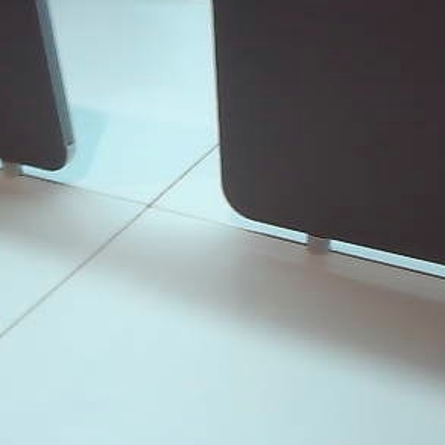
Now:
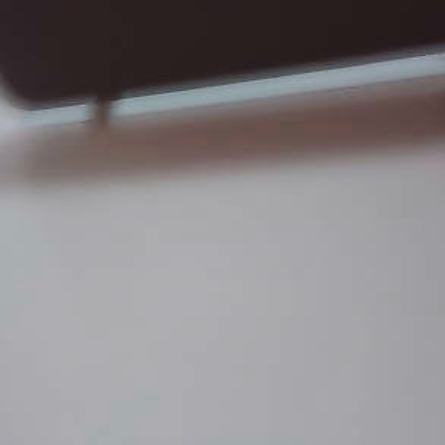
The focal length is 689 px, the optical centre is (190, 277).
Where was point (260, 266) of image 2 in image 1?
out of view
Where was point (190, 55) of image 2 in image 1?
[431, 237]
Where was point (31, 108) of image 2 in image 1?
[252, 220]
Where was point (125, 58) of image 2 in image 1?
[363, 217]
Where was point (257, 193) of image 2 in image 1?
out of view
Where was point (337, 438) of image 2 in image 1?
out of view
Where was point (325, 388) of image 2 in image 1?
out of view
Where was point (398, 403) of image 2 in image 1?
out of view
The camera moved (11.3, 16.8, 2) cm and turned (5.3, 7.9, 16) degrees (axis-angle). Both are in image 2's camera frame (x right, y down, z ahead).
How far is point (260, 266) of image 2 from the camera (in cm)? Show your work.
In image 1: out of view, so can't triangulate
Depth by eye ≈ 40.0 cm
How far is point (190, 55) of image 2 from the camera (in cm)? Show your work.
In image 1: (431, 237)
Lens distortion: small
Without the rotation = (431, 237) rotated by (-5.3, -7.9, -16) degrees = (318, 251)
Parallax in y = 251 - 55 = 196 px
Pixels from centre = 251 - 277 = -26 px
Depth = (focal length × move down - pixels from centre × move ahead) / parallax = (689 × 16.8 - (-26) × 2) / 196 = (11575.2 - (-52)) / 196 = 11627.2 / 196 = 59.3 cm
